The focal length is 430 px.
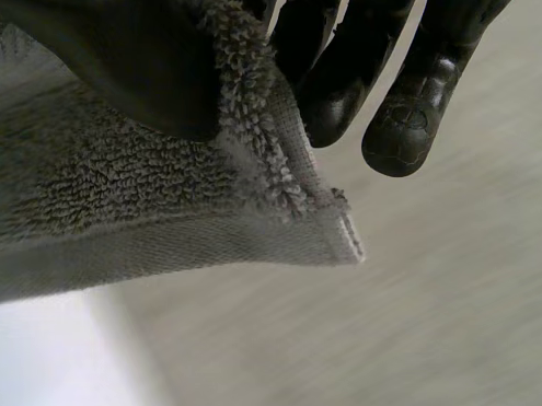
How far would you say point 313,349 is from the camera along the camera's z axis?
58.0 centimetres

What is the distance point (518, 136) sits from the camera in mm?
579

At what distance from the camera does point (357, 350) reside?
1.892 feet

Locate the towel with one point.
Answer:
(113,194)

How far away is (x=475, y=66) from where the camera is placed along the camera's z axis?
1.928 ft

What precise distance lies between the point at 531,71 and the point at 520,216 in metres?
0.199

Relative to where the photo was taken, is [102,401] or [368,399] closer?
[102,401]

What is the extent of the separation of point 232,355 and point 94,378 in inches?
6.98

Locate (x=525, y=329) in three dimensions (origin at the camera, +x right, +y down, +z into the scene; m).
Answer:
(0.325, 0.162, 0.565)

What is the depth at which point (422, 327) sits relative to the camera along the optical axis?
573 millimetres

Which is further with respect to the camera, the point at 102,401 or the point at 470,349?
the point at 470,349

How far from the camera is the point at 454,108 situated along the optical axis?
1.922ft

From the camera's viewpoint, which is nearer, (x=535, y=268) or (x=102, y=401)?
(x=102, y=401)

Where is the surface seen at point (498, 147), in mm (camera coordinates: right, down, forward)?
(306, -75, 580)

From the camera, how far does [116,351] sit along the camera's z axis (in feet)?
1.842

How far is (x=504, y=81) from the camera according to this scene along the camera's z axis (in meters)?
0.585

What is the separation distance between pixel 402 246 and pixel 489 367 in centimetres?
18.5

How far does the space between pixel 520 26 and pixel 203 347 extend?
620mm
